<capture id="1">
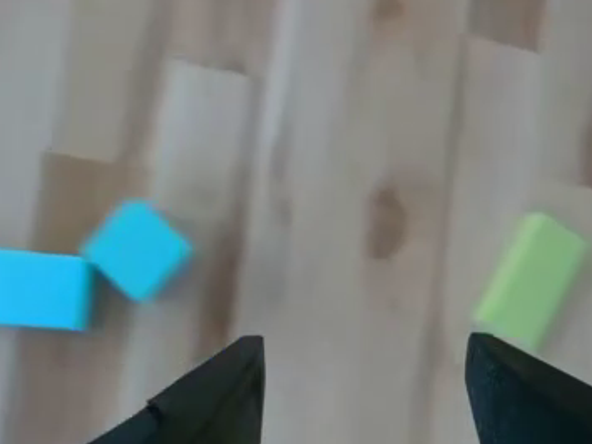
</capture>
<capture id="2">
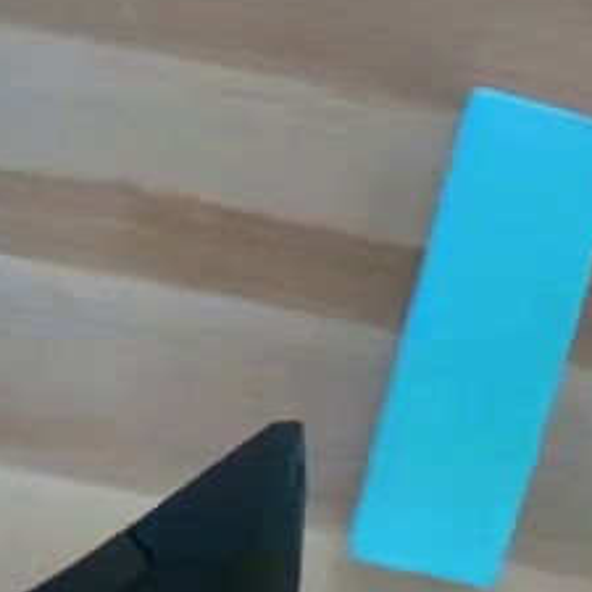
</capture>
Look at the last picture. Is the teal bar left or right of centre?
Right.
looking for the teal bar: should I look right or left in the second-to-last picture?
Left.
